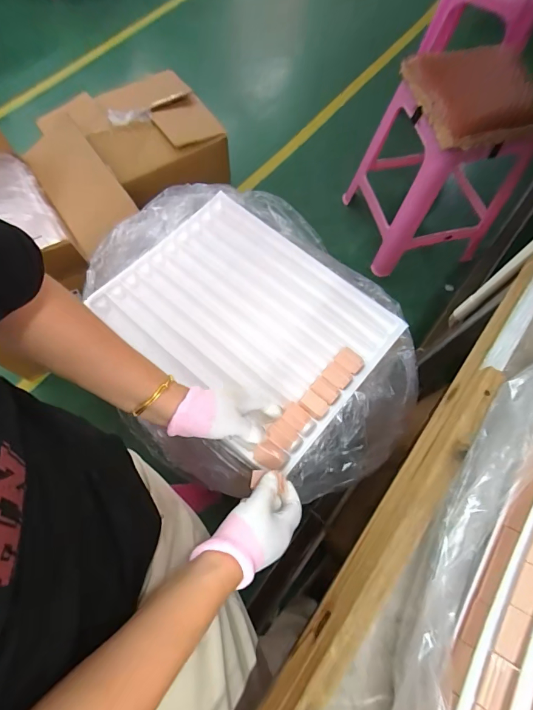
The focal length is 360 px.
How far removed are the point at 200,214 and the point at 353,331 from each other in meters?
0.332

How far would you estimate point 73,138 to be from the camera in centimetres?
89.4

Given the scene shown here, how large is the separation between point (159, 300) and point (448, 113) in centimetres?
74.2

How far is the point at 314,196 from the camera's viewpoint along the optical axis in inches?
58.36

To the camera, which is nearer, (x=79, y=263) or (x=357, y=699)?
(x=357, y=699)

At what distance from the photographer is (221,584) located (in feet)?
1.025

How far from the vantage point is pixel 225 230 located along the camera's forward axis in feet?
2.001

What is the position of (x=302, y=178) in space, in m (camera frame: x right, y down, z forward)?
(0.147, -0.717, 1.464)

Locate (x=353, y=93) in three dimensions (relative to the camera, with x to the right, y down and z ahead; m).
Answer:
(0.349, -1.054, 1.453)

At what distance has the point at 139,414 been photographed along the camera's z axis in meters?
0.371

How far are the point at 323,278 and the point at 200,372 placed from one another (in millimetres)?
251

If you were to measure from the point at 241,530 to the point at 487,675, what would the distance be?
0.656 feet

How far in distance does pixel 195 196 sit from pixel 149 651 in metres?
0.662

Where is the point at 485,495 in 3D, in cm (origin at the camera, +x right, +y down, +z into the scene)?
(18.4, 11.8, 30.2)

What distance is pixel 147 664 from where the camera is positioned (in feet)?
0.865

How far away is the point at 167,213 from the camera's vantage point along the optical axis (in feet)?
2.123

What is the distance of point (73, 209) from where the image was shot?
0.890 metres

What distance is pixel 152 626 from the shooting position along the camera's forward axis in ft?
0.928

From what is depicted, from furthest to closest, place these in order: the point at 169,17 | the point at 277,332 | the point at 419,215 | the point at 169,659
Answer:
the point at 169,17 > the point at 419,215 > the point at 277,332 > the point at 169,659

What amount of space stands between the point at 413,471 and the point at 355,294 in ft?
1.017

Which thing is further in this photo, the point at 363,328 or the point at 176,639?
the point at 363,328

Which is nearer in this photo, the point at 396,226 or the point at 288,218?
the point at 288,218

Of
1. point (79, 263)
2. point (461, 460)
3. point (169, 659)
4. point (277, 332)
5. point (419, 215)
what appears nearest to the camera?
point (169, 659)
